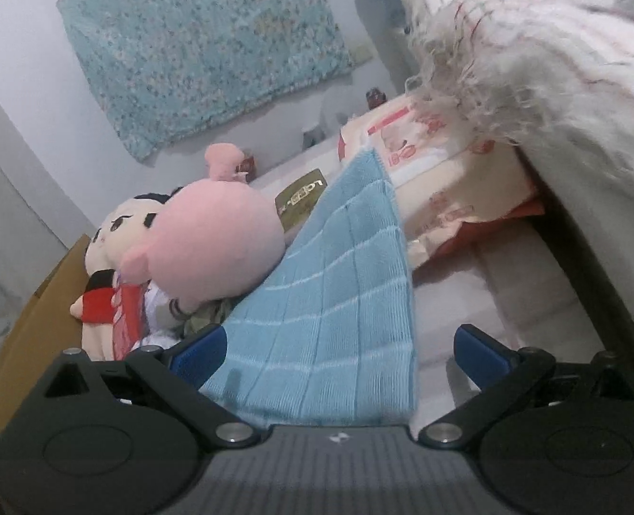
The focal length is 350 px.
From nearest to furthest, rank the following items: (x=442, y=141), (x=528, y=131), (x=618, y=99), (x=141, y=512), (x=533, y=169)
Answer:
(x=141, y=512), (x=618, y=99), (x=528, y=131), (x=533, y=169), (x=442, y=141)

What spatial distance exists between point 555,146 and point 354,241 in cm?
11.2

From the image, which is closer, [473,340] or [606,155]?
[606,155]

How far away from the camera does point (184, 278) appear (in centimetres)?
23.0

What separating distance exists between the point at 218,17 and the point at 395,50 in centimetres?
91.2

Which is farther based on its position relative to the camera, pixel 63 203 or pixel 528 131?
pixel 63 203

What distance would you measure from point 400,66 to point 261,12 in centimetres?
75.7

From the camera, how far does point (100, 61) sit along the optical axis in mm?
1464

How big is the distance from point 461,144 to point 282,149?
174.7 cm

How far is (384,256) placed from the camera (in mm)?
167

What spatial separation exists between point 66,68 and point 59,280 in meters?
1.771

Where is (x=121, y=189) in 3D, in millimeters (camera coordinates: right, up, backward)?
(-1016, 339, -1623)

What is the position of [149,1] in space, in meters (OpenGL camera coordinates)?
(-0.900, 1.308, -1.329)

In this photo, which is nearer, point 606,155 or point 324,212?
point 606,155

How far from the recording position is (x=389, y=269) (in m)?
0.162

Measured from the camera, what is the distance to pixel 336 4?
1407 mm

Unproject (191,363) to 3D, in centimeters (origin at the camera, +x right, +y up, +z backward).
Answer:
(-3.9, -3.3, -10.3)

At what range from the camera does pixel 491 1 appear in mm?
139

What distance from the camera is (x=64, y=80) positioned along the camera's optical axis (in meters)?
1.367

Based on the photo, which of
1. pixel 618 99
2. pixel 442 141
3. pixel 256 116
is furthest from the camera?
pixel 256 116

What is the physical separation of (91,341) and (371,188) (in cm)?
36.2

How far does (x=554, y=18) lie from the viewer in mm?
100

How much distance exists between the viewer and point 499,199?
171 mm
